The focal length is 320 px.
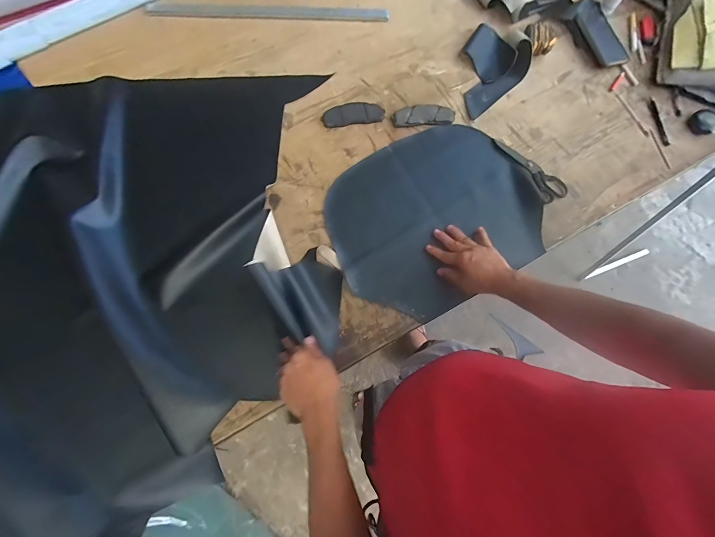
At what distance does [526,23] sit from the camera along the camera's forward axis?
83.0 centimetres

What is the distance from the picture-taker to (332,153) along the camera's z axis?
0.73 metres

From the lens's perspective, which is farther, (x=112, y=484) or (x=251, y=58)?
(x=251, y=58)

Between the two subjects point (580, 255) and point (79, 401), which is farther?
point (580, 255)

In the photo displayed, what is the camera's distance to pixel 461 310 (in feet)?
4.96

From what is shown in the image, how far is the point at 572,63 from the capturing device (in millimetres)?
800

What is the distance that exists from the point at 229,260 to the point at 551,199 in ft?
2.27

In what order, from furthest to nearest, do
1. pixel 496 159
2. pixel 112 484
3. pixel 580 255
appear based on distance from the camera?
pixel 580 255 → pixel 496 159 → pixel 112 484

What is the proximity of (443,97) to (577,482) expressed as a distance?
31.97 inches

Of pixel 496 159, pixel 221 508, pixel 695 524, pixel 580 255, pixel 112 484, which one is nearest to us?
pixel 695 524

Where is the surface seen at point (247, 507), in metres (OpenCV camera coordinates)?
(-0.462, 1.004, 1.338)

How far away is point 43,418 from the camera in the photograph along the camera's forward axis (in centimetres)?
54.5

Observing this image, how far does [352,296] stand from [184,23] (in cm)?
81.2

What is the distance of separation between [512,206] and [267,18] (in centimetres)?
77.5

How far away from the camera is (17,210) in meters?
0.65

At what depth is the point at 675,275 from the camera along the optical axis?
151.7cm

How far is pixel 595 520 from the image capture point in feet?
0.55

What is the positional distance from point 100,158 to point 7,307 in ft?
1.10

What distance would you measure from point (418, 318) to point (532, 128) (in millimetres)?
535

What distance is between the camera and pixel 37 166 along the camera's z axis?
701mm

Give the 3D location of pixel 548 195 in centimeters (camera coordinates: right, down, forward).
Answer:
(41.9, -16.0, 70.2)

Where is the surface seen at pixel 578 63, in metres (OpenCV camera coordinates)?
(0.549, -0.508, 0.797)

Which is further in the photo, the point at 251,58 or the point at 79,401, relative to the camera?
the point at 251,58
